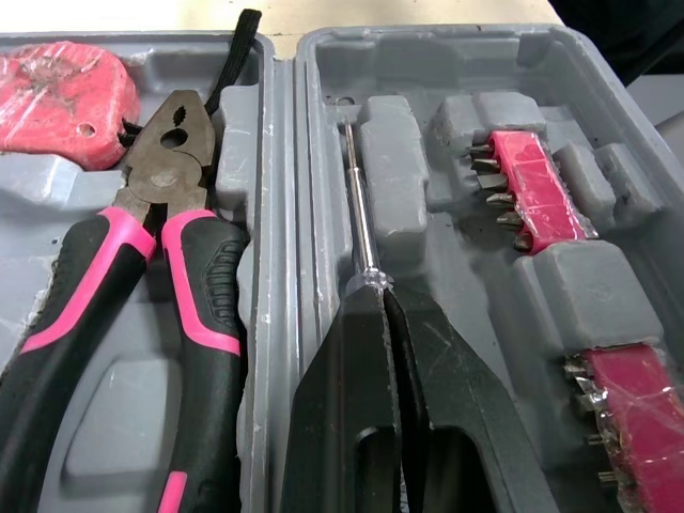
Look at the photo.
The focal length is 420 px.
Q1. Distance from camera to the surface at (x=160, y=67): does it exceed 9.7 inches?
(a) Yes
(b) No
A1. (b)

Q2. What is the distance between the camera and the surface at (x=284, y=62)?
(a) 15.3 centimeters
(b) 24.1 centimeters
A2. (a)

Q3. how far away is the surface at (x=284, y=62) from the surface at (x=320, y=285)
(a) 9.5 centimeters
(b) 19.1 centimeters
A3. (a)

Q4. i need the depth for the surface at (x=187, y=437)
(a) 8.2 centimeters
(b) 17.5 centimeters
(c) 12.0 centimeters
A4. (a)

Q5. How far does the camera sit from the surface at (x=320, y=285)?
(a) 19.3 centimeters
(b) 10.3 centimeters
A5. (b)

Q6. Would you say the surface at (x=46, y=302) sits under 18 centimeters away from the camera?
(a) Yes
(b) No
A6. (a)

